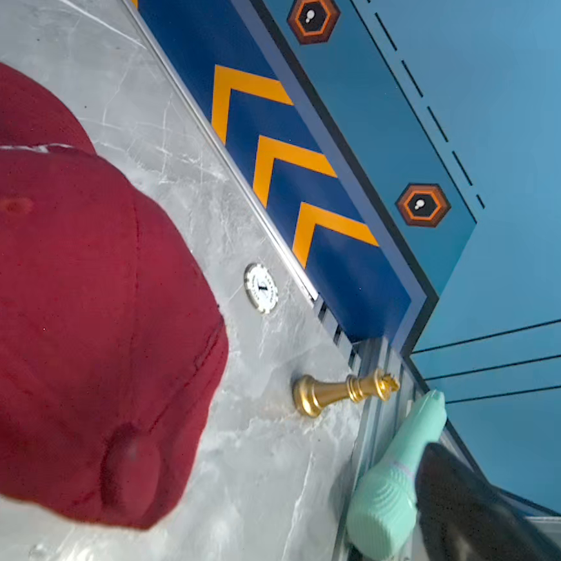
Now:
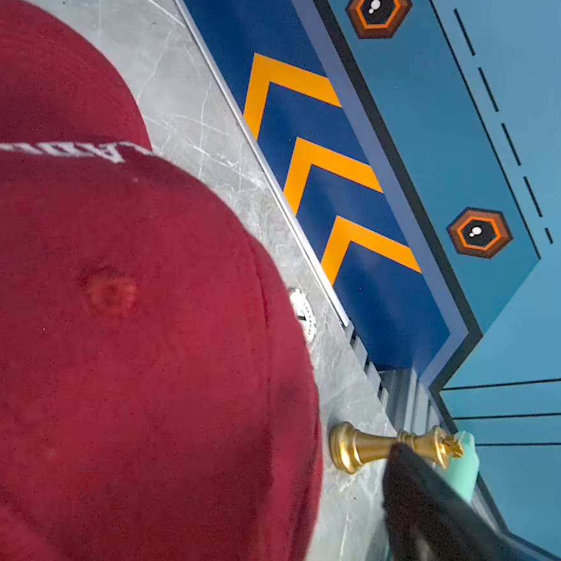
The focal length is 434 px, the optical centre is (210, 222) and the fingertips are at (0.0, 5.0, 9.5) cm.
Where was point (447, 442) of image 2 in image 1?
[385, 379]
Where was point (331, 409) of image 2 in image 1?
[295, 365]
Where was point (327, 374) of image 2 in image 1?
[290, 336]
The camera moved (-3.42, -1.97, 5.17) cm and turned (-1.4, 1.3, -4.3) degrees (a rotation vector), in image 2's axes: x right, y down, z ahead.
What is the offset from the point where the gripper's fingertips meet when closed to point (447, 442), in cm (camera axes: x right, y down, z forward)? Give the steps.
In image 1: (385, 379)
Lens distortion: small
Without the rotation = (385, 379) rotated by (1.4, -1.3, 4.3) degrees = (361, 378)
Shift in x = 361 − 447 = -86 px
Pixels from centre = 361 − 210 = 151 px
Depth = (focal length × move right − pixels from centre × move ahead) ÷ shift = (434 × (-3.42) − 151 × 5.17) ÷ (-86) = (-1484.28 − 780.67) ÷ (-86) = -2264.95 ÷ (-86) = 26.3 cm
Right of the camera ≈ 14.4 cm
Down from the camera ≈ 12.5 cm
Offset = (right, down, depth) − fingertips = (14.4, 12.5, 26.3) − (0.0, 5.0, 9.5) = (14.4, 7.5, 16.8) cm
If I closed now, would that point be between the fingertips? no
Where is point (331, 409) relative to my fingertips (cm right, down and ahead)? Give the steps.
In image 1: (295, 365)
Lens distortion: small
Without the rotation = (295, 365) rotated by (1.4, -1.3, 4.3) degrees = (274, 358)
Shift in x = 274 − 331 = -57 px
Pixels from centre = 274 − 210 = 64 px
Depth = (focal length × move right − pixels from centre × move ahead) ÷ shift = (434 × (-3.42) − 64 × 5.17) ÷ (-57) = (-1484.28 − 330.88) ÷ (-57) = -1815.16 ÷ (-57) = 31.8 cm
Right of the camera ≈ 8.9 cm
Down from the camera ≈ 12.8 cm
Offset = (right, down, depth) − fingertips = (8.9, 12.8, 31.8) − (0.0, 5.0, 9.5) = (8.9, 7.8, 22.3) cm
If I closed now, would that point be between the fingertips? no
